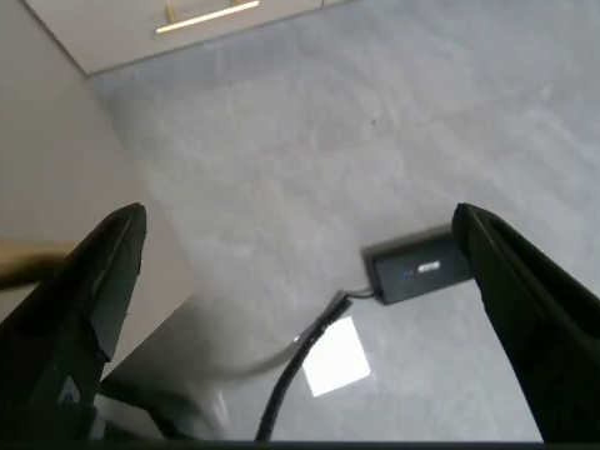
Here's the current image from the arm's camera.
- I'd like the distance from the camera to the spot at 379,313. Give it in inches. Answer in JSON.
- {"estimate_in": 29.9}
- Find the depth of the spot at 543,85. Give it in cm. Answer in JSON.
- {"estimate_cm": 85.0}
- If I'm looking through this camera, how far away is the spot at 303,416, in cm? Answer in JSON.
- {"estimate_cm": 74.3}
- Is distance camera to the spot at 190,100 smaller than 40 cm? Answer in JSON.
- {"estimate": false}
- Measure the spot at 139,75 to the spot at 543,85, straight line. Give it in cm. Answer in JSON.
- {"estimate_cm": 79.3}
